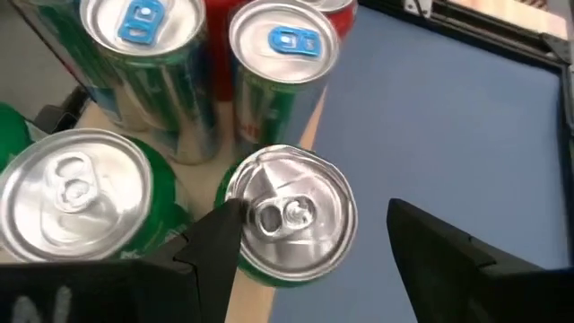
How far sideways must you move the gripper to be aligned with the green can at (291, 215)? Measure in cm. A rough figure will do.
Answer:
1 cm left
